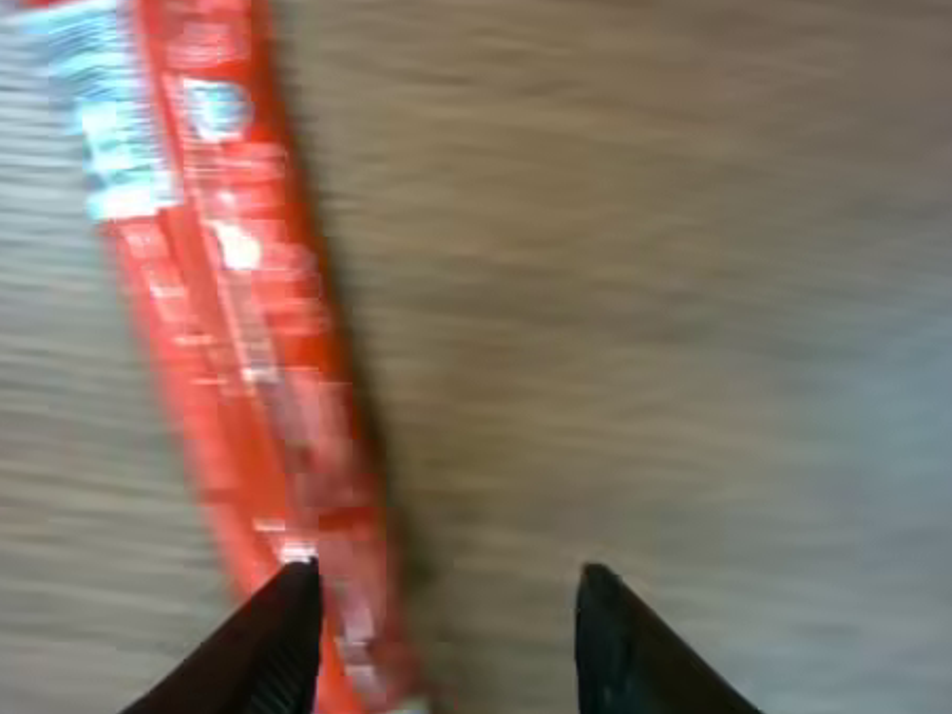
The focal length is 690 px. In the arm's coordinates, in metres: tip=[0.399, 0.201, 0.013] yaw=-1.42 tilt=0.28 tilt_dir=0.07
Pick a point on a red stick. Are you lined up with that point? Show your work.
Red stick: pixel (235, 328)
Where the gripper would land: (444, 530)
Error right in the image ≈ -0.032 m
Error up in the image ≈ 0.035 m
Image right, in the arm's axes = (cos(yaw), sin(yaw)) = (cos(-1.42), sin(-1.42)) = (0.150, -0.989)
Image up, in the arm's axes = (-sin(yaw), cos(yaw)) = (0.989, 0.150)
Move = error right · image right + error up · image up = -0.032 · (0.150, -0.989) + 0.035 · (0.989, 0.150) = (0.030, 0.037) m
Target = tip + move = (0.399, 0.201) + (0.030, 0.037) = (0.429, 0.238) m
Distance to move = √(0.030² + 0.037²) = 0.048 m
Lined up (within 0.02 m)? 0.048 ≥ 0.02, so no
